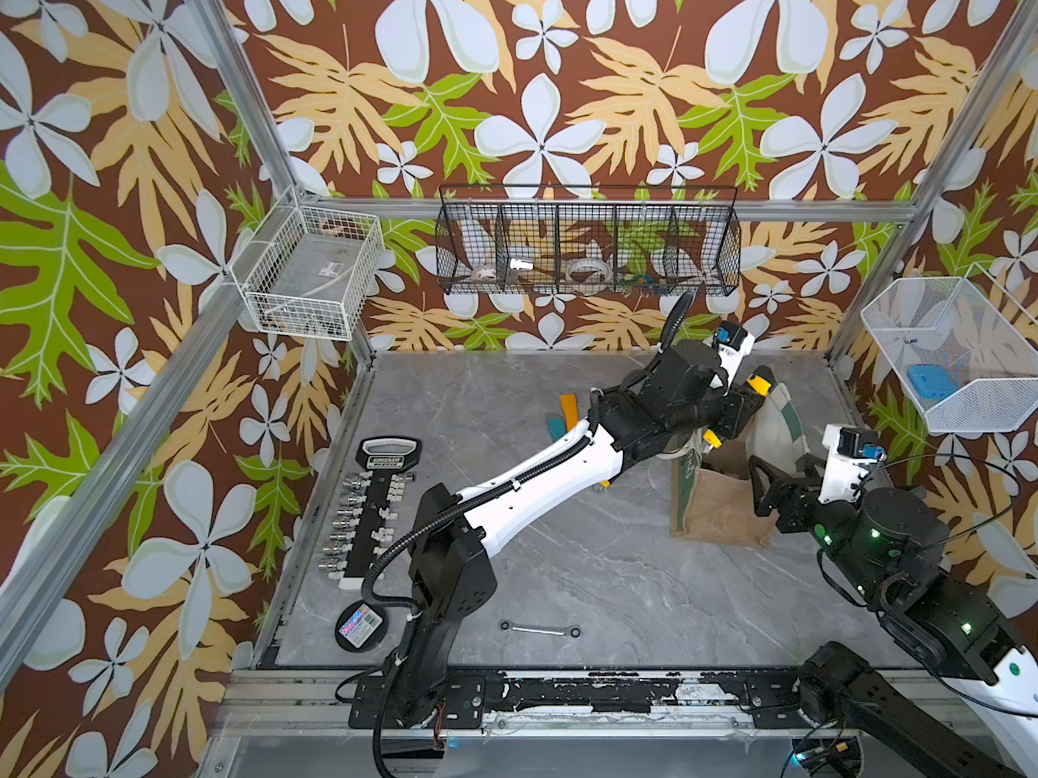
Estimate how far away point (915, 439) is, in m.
0.97
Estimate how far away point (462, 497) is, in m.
0.49
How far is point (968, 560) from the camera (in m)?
0.84
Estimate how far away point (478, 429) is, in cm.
108.5
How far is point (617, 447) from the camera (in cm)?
53.4
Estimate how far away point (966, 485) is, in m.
0.84
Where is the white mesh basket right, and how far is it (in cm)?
(968, 357), 83.3 cm
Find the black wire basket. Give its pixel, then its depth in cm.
(628, 239), 97.9 cm
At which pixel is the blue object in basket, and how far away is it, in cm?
(931, 382), 81.8 cm
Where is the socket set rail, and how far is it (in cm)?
(380, 460), 101.3 cm
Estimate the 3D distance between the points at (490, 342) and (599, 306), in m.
0.30
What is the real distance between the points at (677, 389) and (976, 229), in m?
0.68
